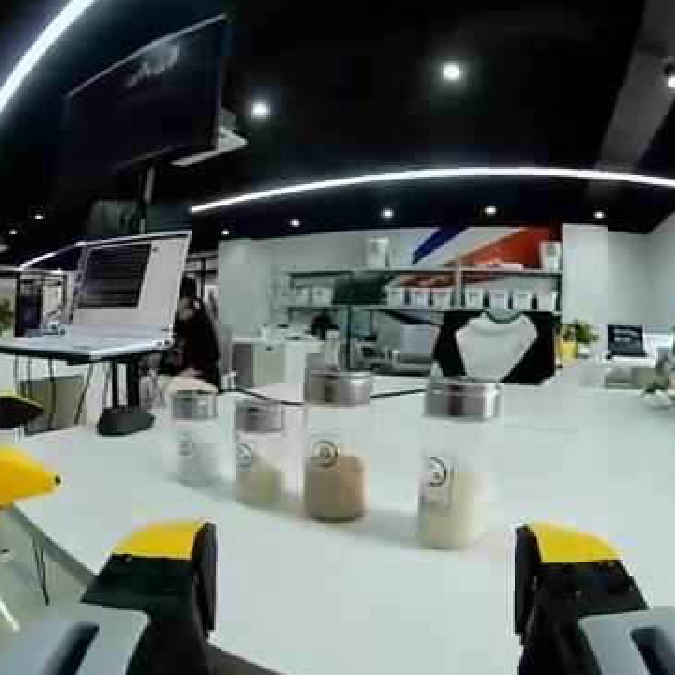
What's the camera's distance to the seasoning bottle at [261, 437], in millimetres? Return JSON.
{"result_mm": 320}

Not the length, the width: how wide is the jar at [335, 391], in millimetres? Return JSON.
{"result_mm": 48}

Which of the laptop at [119, 311] and the jar at [335, 391] is at the greater distance from the camera? Return JSON.
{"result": "laptop"}

How far is the seasoning bottle at [261, 437] away from the jar at [335, 391], in millimetres? Return JSON.
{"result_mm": 82}

